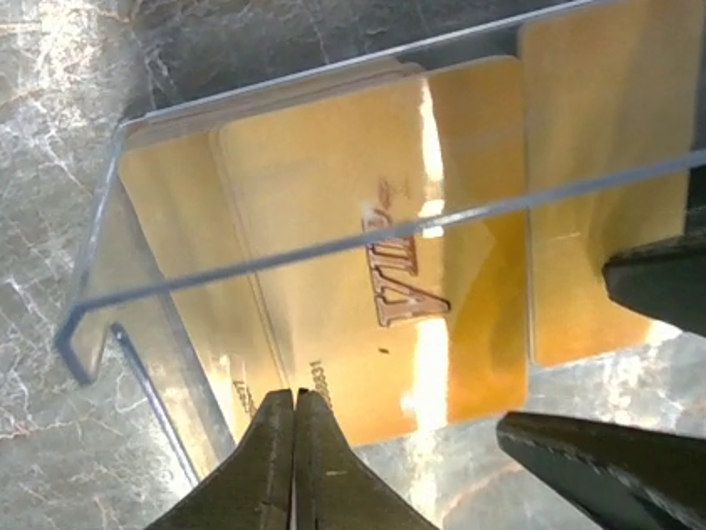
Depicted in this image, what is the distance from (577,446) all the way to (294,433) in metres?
0.05

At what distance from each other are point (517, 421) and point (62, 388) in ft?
0.35

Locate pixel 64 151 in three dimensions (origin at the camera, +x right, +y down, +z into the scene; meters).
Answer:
(-0.056, -0.022, 0.140)

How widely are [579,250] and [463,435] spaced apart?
67 millimetres

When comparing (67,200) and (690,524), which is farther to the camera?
(67,200)

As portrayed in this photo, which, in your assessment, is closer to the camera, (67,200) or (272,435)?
(272,435)

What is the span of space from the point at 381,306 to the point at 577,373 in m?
0.07

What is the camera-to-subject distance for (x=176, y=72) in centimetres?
13.6

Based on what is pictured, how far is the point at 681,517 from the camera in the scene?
103 millimetres

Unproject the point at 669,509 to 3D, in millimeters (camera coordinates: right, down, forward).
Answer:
(45, 35, 105)

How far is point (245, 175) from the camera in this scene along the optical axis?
0.14 meters

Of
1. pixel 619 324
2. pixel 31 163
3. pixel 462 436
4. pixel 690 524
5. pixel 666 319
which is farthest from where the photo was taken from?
pixel 462 436

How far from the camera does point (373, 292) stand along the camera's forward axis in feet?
0.50

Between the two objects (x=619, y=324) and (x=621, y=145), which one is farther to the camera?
(x=619, y=324)

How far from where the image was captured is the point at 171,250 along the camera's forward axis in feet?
0.46

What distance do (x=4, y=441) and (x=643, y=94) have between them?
168 mm

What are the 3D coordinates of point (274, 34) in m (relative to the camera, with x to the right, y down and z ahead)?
(-0.015, -0.042, 0.136)

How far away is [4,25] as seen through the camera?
0.413ft

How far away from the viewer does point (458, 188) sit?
0.15 meters

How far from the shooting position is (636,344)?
194mm

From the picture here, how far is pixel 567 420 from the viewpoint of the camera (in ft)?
0.44

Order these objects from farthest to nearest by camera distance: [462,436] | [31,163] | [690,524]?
[462,436] → [31,163] → [690,524]

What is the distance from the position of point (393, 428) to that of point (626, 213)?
0.07 meters
